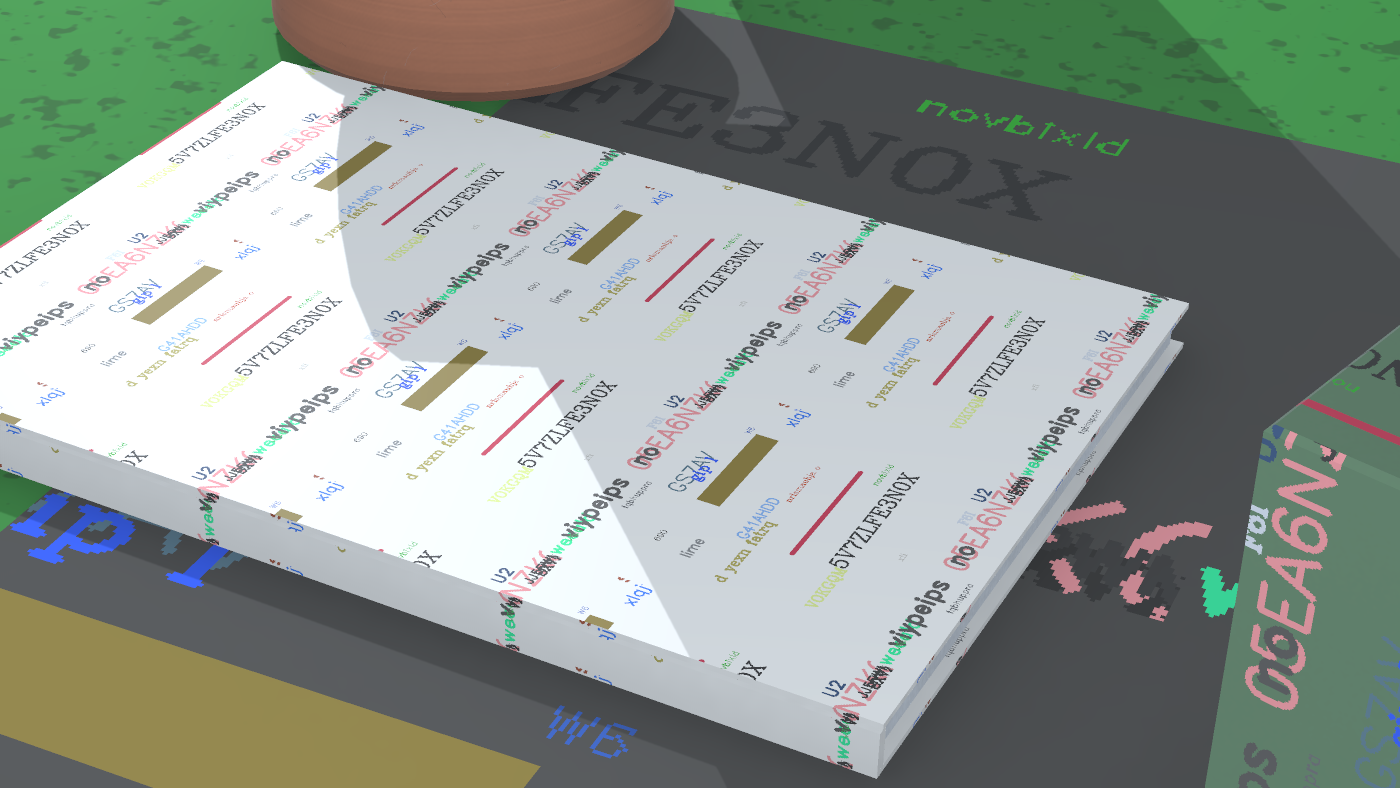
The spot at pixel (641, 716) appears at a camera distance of 38 centimetres.
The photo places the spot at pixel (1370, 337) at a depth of 47 centimetres.
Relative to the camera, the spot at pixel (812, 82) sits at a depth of 55 centimetres.
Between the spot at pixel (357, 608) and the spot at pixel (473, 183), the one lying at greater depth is the spot at pixel (473, 183).
